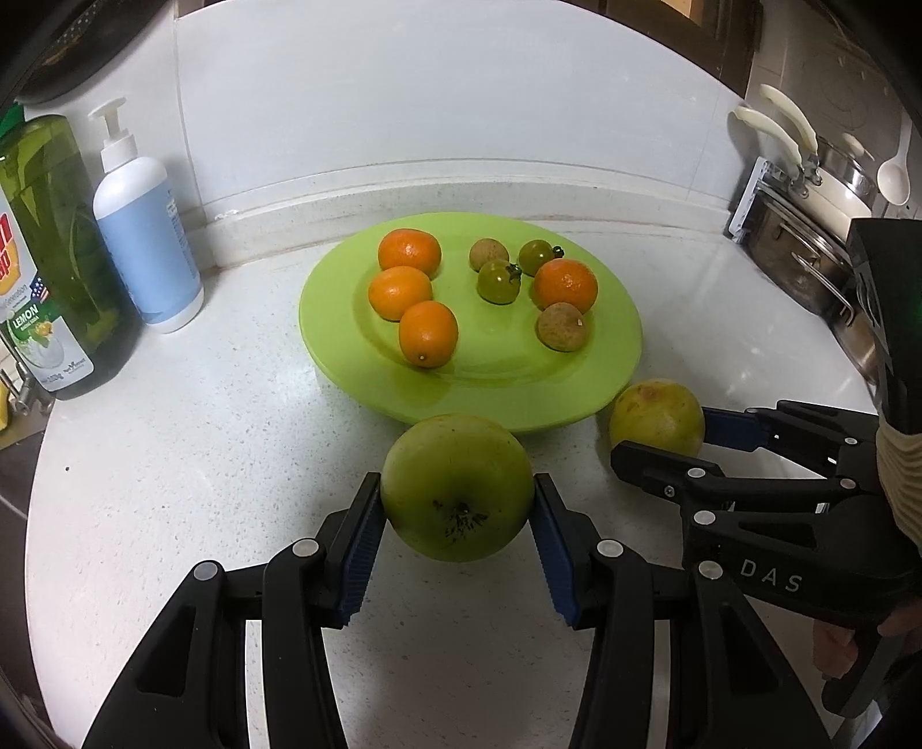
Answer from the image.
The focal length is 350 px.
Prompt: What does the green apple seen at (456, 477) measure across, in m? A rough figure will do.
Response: 0.05 m

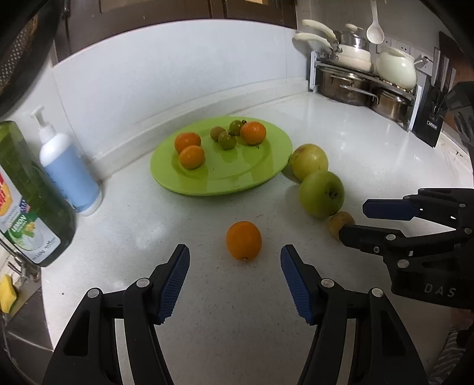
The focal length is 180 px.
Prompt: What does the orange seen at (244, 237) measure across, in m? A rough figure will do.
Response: 0.03 m

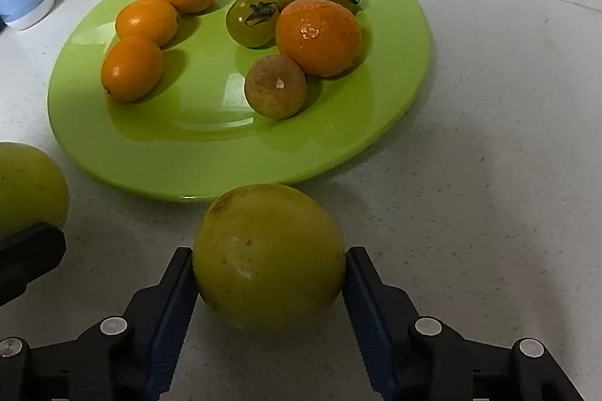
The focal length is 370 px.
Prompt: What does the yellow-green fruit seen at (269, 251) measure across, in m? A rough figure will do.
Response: 0.04 m

